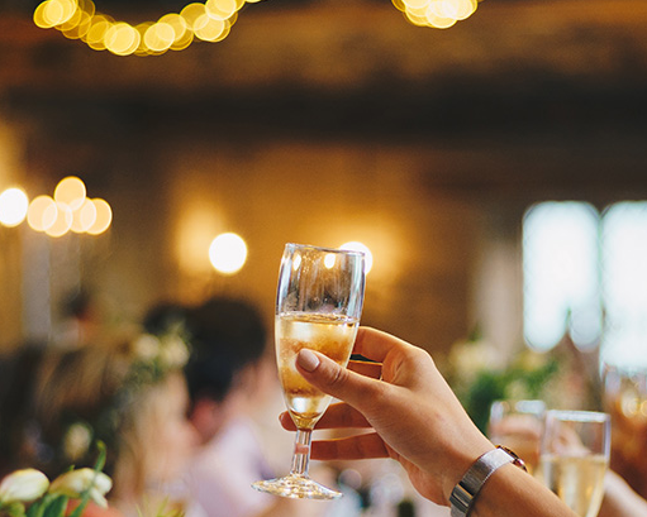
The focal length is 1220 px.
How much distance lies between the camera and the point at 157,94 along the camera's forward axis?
751 cm

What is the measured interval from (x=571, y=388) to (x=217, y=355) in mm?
1705

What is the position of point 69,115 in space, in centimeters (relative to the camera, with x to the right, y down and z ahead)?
(-180, -101, 873)

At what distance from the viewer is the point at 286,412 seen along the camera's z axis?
130 centimetres

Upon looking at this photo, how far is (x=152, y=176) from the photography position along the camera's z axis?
31.1 ft

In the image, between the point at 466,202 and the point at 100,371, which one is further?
the point at 466,202

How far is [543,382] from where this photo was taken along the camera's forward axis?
351cm

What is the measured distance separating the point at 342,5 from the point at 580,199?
8.61 feet

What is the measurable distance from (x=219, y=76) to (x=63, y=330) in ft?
7.08

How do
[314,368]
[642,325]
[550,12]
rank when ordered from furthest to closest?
1. [642,325]
2. [550,12]
3. [314,368]

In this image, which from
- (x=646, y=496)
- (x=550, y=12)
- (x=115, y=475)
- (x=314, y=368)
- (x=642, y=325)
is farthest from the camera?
(x=642, y=325)

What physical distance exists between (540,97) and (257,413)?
155 inches

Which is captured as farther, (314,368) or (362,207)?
(362,207)

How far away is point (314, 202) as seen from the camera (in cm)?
931

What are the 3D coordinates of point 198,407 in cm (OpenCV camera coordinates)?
(-42, 50, 407)

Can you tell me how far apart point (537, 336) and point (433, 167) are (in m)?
1.49

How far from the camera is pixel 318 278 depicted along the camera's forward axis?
1190 millimetres

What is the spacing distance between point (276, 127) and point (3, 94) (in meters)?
2.11

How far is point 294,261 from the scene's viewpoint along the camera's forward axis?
120cm

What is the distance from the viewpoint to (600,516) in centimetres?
175

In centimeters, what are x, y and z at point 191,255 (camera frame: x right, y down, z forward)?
(-102, -2, 946)

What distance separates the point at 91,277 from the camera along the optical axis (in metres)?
9.11
